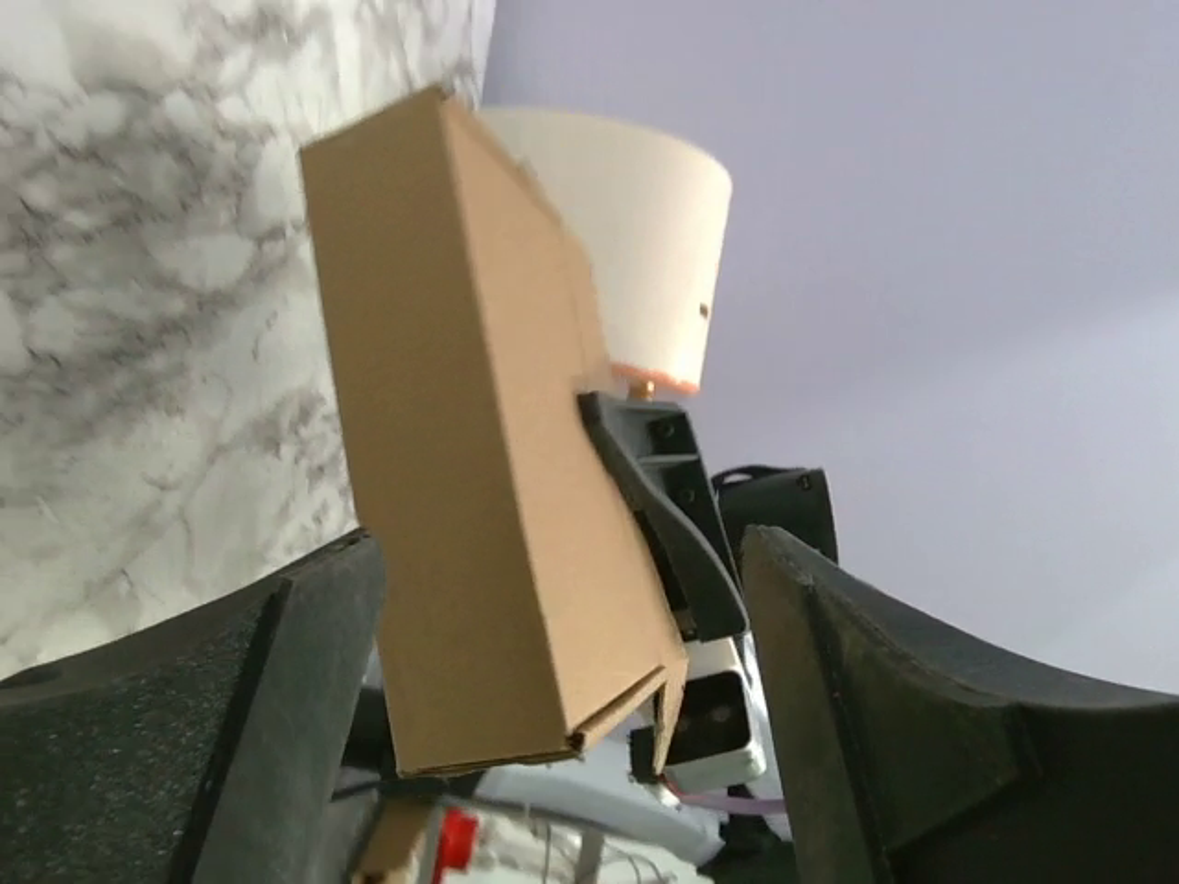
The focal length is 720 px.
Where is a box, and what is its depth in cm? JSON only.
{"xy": [529, 634], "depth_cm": 17.3}
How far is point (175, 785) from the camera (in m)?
0.073
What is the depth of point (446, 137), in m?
0.195
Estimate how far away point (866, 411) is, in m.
0.800
